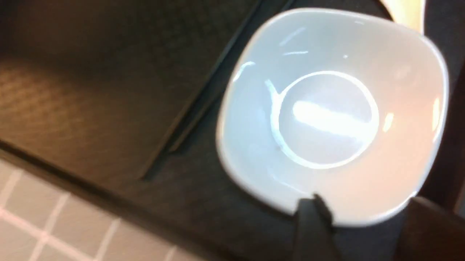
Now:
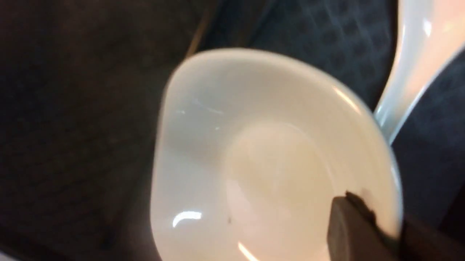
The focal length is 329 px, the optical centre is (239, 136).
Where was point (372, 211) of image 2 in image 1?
on the gripper
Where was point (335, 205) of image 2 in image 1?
on the gripper
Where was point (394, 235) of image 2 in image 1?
on the gripper
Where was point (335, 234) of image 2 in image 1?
on the gripper
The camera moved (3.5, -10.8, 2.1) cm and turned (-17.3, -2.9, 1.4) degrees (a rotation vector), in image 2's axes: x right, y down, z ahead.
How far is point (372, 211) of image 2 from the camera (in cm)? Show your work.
Match in image 1: it moves with the camera, so can't triangulate
Estimated depth ≈ 10.0 cm
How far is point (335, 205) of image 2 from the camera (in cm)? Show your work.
Match in image 1: it moves with the camera, so can't triangulate
Estimated depth ≈ 10.4 cm
